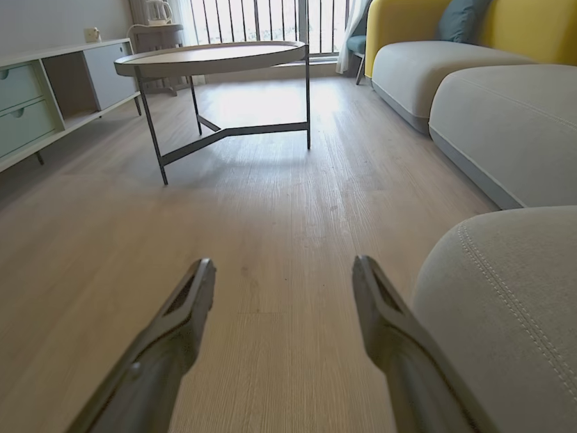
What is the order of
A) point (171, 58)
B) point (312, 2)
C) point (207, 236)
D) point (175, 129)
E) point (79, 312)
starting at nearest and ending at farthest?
point (79, 312) < point (207, 236) < point (171, 58) < point (175, 129) < point (312, 2)

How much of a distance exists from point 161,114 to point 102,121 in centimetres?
41.4

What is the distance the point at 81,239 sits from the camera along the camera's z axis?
1083 millimetres

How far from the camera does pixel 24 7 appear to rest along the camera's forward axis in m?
1.771

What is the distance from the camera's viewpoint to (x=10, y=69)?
1.300 meters

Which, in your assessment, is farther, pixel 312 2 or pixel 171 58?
pixel 312 2

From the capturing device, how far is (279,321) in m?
0.742

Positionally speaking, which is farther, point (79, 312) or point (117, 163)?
point (117, 163)

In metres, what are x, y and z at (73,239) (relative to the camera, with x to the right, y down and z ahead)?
(-0.692, 0.073, 1.086)

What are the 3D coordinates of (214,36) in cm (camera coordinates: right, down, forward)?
(-71.4, -173.3, 325.7)

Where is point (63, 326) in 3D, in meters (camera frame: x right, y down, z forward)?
(-0.515, 0.252, 0.773)

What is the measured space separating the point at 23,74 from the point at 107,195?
0.631 metres

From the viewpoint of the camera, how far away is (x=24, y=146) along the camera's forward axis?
1.374m

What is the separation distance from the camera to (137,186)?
1.406 m

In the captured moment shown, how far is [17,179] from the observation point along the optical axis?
157.2cm

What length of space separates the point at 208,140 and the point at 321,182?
1.866ft

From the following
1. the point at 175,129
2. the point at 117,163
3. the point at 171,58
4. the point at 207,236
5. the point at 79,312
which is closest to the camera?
the point at 79,312

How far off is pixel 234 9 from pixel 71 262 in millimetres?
2993

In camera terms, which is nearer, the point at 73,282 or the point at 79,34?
the point at 73,282

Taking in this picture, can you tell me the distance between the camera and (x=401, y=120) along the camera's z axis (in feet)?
6.188

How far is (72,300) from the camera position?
0.845 metres

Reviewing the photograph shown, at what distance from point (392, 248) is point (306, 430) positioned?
0.525 m

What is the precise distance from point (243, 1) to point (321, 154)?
2386mm
